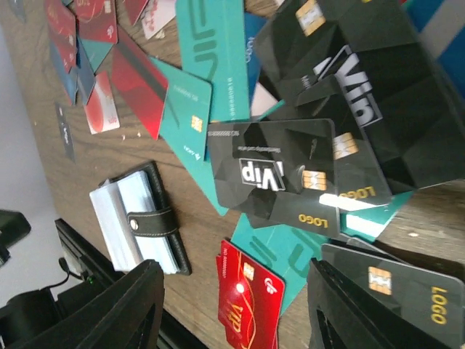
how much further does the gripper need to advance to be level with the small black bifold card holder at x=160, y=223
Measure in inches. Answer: 4.5 inches
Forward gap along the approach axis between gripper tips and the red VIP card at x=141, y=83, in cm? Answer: 15.7 centimetres
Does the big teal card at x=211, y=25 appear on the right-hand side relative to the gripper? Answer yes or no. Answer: No
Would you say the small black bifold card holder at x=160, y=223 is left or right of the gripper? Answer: Left
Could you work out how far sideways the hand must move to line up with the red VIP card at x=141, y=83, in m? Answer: Left: 0.074 metres
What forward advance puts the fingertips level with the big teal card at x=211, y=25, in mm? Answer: 100 millimetres
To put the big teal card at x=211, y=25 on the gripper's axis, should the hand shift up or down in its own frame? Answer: Up
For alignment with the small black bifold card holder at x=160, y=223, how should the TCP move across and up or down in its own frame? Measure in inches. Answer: Left: 2.3 inches and down: 2.3 inches
